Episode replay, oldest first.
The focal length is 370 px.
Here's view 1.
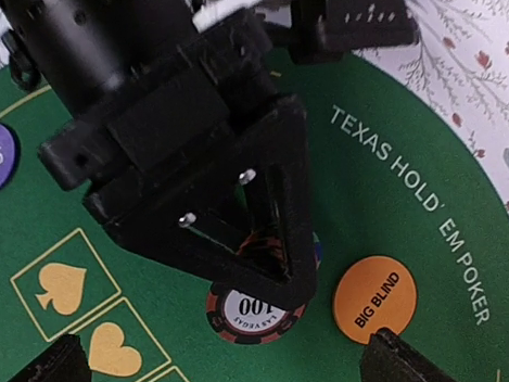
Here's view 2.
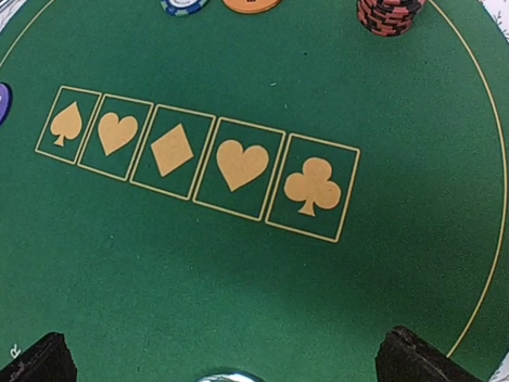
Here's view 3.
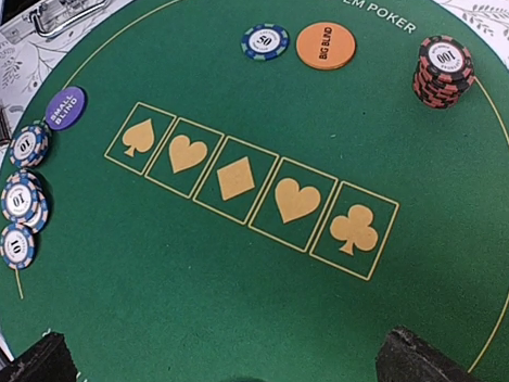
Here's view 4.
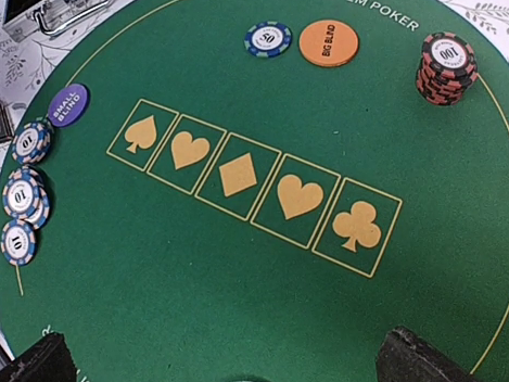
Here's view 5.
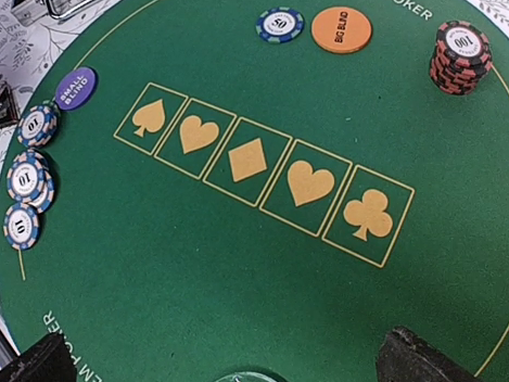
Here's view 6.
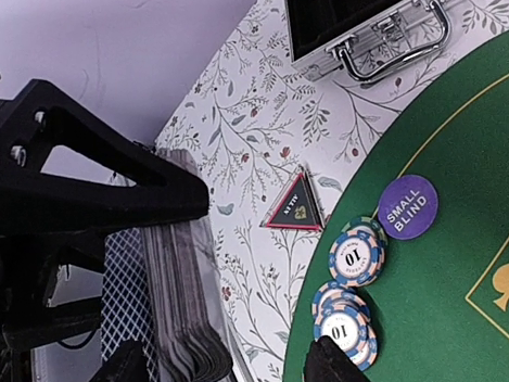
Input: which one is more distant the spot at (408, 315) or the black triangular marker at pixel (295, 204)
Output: the black triangular marker at pixel (295, 204)
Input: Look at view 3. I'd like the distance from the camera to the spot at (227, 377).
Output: approximately 21.8 cm
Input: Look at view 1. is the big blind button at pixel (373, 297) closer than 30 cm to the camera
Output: yes
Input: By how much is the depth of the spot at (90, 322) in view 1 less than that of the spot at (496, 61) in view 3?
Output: 7.8 cm
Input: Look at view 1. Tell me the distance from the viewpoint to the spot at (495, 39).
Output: approximately 23.7 cm
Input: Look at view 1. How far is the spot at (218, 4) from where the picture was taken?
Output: approximately 10.6 cm
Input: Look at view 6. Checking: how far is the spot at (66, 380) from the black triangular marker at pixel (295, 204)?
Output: approximately 53.5 cm
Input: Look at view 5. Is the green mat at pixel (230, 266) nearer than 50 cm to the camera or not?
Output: yes
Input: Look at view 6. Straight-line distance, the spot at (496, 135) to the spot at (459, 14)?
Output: approximately 11.9 cm
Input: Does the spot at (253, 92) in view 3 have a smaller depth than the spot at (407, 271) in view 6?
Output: no
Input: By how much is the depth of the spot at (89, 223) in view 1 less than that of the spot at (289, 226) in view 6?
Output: 13.4 cm
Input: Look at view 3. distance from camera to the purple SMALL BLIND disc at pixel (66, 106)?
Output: approximately 30.8 cm
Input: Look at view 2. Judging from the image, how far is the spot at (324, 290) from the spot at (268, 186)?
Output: approximately 6.8 cm
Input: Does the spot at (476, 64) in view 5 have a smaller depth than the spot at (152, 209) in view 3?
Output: yes
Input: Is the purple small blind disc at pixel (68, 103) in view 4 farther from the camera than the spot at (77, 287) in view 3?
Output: yes
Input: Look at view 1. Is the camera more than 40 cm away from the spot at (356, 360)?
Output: no
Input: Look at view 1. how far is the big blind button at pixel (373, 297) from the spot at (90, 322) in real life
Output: approximately 15.2 cm
